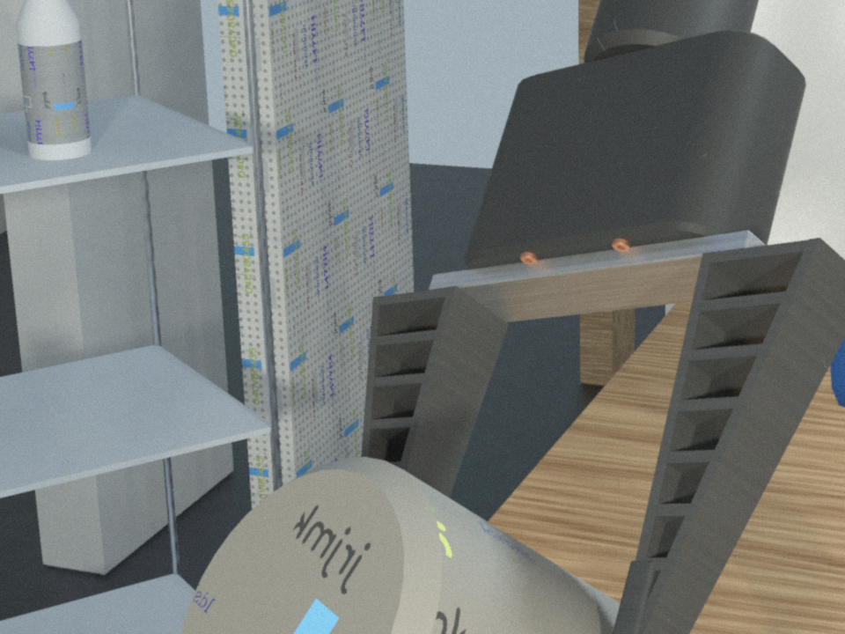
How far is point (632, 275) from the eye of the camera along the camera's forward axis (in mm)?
506

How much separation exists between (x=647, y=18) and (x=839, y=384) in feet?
0.774

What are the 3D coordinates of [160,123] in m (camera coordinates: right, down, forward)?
(-0.269, -0.199, 1.912)

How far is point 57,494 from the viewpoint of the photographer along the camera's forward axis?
289.7 centimetres

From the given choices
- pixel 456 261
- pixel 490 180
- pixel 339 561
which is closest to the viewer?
pixel 339 561

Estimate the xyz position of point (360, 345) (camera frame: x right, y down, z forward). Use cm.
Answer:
(-8.6, 4.0, 257.5)

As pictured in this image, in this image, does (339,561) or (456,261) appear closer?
(339,561)

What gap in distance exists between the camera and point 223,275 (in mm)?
4410

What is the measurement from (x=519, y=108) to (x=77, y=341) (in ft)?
7.550

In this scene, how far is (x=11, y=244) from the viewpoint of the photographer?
9.127ft

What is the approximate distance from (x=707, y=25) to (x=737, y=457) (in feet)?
0.468

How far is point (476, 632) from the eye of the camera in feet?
1.366

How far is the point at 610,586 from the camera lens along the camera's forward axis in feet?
3.084

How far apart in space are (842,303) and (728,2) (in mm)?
115

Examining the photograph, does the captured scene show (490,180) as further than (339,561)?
Yes

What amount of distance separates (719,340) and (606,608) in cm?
7.5

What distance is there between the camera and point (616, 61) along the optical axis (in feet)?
1.760

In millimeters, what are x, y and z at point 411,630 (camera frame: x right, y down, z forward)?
(-2, 69, 407)

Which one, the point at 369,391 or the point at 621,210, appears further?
the point at 369,391

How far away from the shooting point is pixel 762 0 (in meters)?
1.287

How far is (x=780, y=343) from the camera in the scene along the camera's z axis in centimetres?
45.4

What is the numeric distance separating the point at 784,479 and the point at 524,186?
1.855ft

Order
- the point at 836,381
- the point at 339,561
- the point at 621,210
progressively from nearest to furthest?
the point at 339,561, the point at 621,210, the point at 836,381
